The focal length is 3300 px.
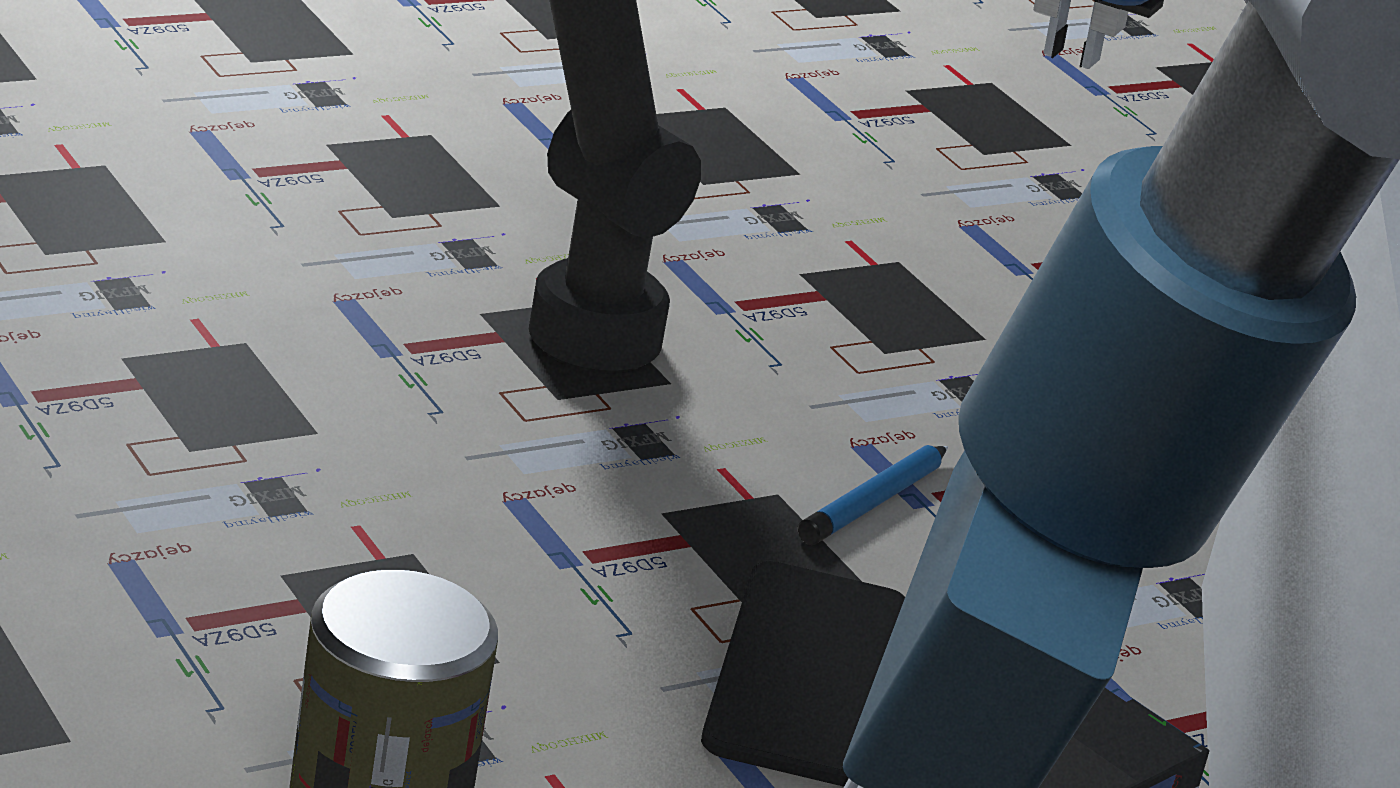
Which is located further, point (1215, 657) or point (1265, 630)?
point (1215, 657)

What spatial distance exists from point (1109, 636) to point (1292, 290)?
8.3 centimetres

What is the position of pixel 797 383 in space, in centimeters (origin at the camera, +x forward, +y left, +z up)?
(173.9, -5.1, 0.6)

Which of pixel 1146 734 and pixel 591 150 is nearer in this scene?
pixel 1146 734

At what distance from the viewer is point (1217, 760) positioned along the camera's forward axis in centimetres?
147.1

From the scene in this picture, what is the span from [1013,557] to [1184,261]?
7.6 cm

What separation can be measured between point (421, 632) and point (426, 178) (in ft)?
2.06

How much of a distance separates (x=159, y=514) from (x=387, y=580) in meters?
0.25

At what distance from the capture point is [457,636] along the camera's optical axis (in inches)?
50.81

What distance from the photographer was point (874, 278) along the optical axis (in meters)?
1.86

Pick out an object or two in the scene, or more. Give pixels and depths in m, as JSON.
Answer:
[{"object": "phone", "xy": [799, 670], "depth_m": 1.492}]

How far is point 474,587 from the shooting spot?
152.2cm

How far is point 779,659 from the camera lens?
58.92 inches

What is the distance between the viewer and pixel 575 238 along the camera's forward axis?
1.70 meters

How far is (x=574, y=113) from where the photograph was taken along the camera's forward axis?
1654 mm

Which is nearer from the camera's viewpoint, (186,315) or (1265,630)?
(1265,630)

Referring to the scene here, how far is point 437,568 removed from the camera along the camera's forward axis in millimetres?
1531

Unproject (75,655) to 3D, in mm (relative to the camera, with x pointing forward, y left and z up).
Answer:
(1426, 270, -113)
